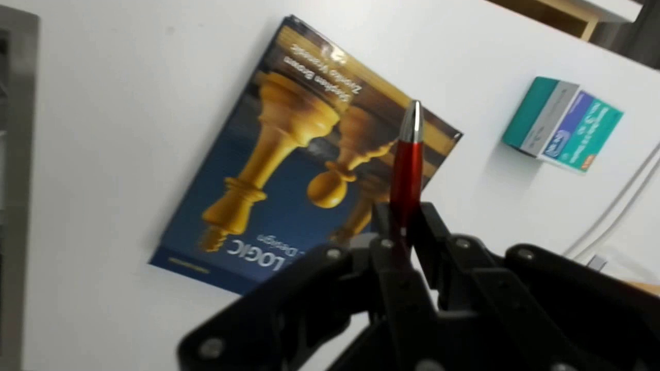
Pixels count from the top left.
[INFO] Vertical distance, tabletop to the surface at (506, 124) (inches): 0.0
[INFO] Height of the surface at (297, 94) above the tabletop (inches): 1.6
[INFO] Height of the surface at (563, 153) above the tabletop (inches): 2.2
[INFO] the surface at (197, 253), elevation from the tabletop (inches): 1.8
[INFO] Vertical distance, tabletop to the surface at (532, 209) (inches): 0.0
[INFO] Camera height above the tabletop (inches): 13.7
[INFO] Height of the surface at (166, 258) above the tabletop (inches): 1.7
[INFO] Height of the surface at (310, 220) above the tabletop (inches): 1.8
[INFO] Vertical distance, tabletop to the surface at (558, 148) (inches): 2.2
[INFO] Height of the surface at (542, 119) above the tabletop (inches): 1.5
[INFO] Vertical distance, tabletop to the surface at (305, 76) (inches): 1.6
